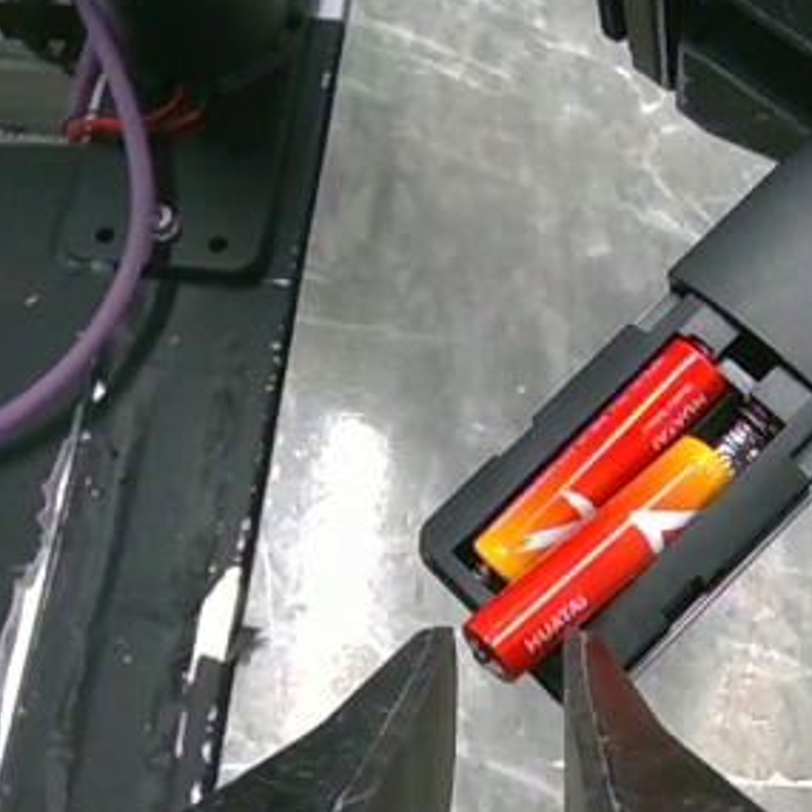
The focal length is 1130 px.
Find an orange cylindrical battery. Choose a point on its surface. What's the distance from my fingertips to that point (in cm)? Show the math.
Where the fingertips would meet: pixel (505, 662), depth ≈ 14.9 cm
Orange cylindrical battery: pixel (679, 386), depth ≈ 15.9 cm
Forward = object depth - fingertip depth = 15.9 - 14.9 = 1.0 cm
Right of the fingertips ≈ 2.4 cm
Down from the fingertips ≈ -3.8 cm
Distance = √(forward² + right² + down²) = √(1.0² + 2.4² + (-3.8)²) = 4.6 cm
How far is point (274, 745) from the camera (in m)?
0.344
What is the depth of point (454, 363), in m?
0.386
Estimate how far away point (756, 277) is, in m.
0.161
